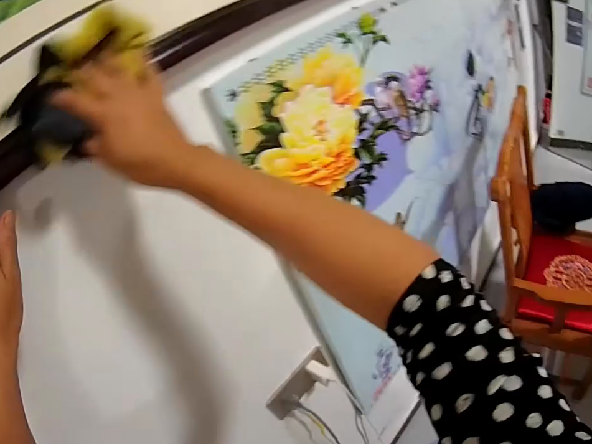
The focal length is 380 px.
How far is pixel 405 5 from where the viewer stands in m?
0.779

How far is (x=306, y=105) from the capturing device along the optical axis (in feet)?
1.972

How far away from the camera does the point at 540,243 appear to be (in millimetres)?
1328

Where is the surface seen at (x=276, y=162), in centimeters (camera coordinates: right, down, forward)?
(-2.9, -9.0, 57.8)

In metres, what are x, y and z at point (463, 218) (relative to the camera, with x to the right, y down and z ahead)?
(0.619, -0.014, 1.319)

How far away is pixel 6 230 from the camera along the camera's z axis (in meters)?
0.253

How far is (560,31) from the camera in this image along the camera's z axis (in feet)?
6.671

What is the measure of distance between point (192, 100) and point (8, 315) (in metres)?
0.347

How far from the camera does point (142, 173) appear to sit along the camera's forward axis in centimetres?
29.8

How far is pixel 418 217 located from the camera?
0.997 meters

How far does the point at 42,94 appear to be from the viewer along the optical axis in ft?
0.900

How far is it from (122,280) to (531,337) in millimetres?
1369

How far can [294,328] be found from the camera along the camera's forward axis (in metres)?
0.729

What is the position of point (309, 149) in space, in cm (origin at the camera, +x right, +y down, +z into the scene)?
(2.2, -12.0, 62.3)

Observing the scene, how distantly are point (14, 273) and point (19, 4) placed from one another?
0.267 meters
